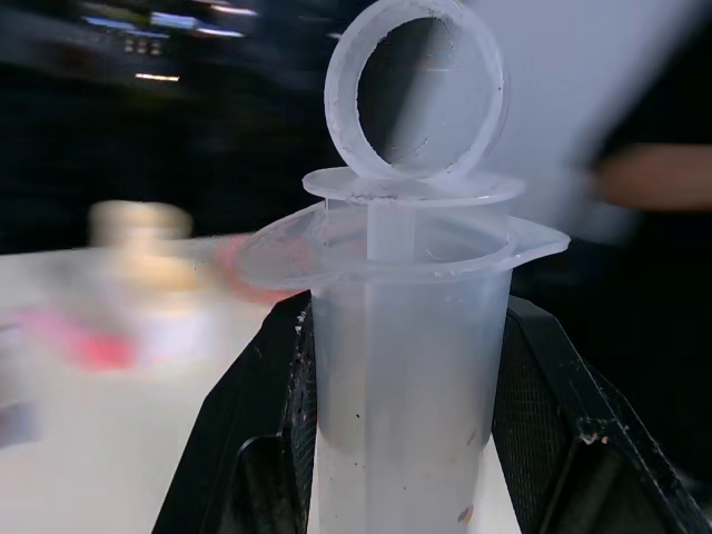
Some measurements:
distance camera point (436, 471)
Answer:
The camera sees point (436, 471) at a depth of 8.4 cm.
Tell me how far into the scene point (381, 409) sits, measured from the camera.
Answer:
As far as I can tell, point (381, 409) is 8.0 cm from the camera.
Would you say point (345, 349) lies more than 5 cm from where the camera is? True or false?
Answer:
true
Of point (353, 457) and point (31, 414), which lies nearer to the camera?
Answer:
Comparing how far point (353, 457) and point (31, 414) are from the camera, the nearer is point (353, 457).
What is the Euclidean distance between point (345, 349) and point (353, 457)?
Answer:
The straight-line distance between point (345, 349) and point (353, 457) is 2.4 cm.
